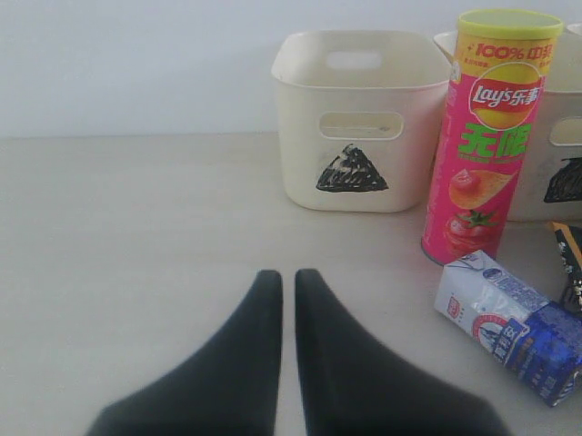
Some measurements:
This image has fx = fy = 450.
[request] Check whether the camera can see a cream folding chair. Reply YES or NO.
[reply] NO
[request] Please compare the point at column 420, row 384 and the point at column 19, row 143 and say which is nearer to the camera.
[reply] point at column 420, row 384
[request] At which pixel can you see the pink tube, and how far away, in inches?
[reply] column 491, row 136, 14 in
